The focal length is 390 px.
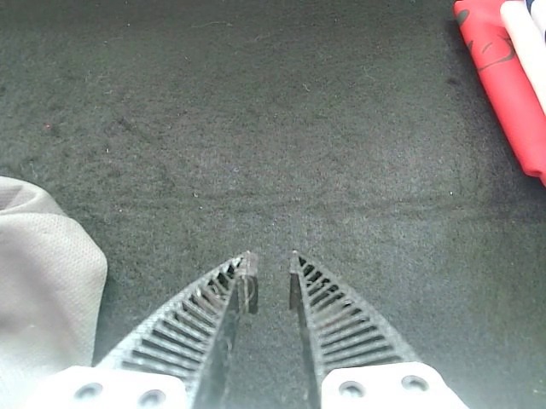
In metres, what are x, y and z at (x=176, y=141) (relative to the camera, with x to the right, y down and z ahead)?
(-0.052, -0.033, 0.216)

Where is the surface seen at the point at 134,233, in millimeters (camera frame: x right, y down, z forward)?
(-66, 17, 189)

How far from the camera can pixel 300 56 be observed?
0.243 metres

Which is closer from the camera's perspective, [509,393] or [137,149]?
[509,393]

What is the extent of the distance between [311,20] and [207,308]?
22.1 cm

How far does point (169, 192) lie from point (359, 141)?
10.4 centimetres

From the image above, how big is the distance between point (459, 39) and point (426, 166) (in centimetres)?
10.1

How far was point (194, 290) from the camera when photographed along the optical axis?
10.7 centimetres

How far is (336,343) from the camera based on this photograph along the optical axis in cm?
8.8

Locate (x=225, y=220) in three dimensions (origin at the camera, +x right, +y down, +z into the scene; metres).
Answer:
(-0.021, 0.010, 0.189)

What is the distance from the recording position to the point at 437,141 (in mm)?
205

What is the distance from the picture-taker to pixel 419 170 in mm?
197

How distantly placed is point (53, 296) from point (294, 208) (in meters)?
0.114

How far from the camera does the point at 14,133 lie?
0.226 meters

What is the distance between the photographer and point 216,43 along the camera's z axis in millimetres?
253

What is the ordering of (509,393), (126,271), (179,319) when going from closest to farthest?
(179,319), (509,393), (126,271)

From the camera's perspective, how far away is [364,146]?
0.677 feet

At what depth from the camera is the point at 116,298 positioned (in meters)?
0.173

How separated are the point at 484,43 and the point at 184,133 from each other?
6.99 inches

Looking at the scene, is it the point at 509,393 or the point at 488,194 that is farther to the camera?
the point at 488,194

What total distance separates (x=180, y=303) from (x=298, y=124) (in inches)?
5.53

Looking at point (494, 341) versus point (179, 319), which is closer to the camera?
point (179, 319)

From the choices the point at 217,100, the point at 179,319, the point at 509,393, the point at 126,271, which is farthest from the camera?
the point at 217,100
